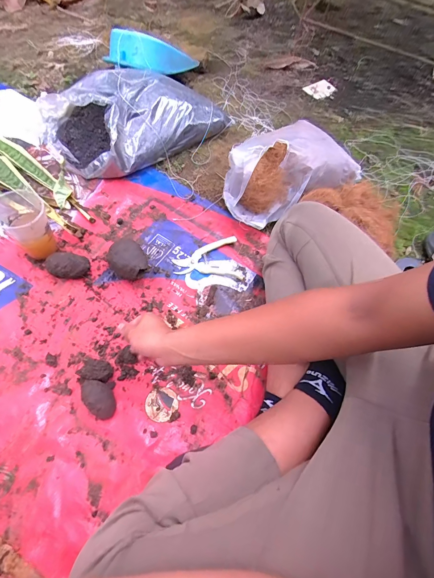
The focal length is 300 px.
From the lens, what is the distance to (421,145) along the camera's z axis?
1.087m

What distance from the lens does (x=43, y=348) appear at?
0.578 meters

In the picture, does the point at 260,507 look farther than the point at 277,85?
No

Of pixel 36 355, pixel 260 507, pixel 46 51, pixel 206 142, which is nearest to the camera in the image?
pixel 260 507

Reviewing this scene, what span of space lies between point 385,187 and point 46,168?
3.075 ft

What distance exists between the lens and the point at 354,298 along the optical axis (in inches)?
13.77

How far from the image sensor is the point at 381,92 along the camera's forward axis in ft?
4.128

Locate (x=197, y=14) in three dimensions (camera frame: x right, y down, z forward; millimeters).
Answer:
(-93, -1292, 1418)

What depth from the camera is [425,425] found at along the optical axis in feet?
1.164

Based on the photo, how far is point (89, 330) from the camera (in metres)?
0.600

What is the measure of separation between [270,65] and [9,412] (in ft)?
4.701

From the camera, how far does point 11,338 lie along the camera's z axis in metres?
0.580

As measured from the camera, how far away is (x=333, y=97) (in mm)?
1167

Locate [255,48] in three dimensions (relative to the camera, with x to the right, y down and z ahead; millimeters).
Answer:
(164, -1036, 1297)

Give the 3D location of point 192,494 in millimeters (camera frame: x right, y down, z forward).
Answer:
(-29, 241, 354)

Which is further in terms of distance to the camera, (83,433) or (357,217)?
(357,217)

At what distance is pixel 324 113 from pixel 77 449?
1.247 metres

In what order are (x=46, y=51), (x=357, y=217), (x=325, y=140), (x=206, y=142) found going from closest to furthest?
(x=357, y=217)
(x=325, y=140)
(x=206, y=142)
(x=46, y=51)

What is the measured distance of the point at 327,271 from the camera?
0.516 meters

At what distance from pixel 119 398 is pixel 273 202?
1.720 ft

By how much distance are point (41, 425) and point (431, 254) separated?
37.03 inches

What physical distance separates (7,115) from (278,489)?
44.03 inches
